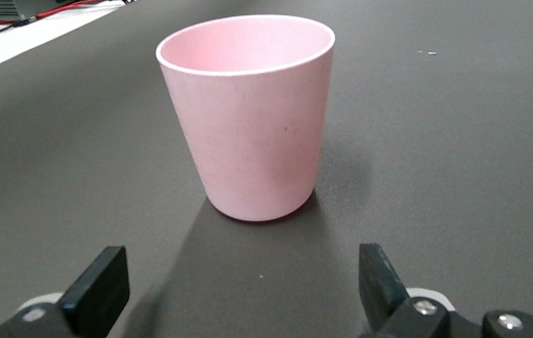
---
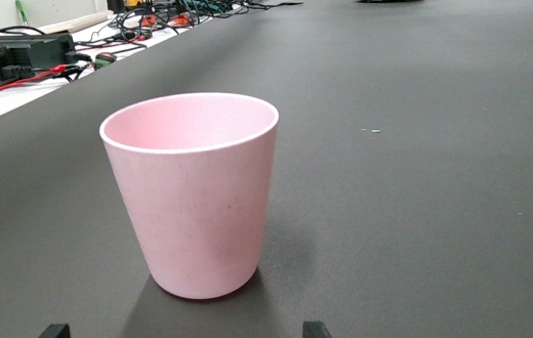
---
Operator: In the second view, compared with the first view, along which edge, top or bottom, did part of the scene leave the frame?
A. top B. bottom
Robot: B. bottom
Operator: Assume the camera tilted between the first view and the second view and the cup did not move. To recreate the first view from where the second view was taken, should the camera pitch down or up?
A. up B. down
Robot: B. down
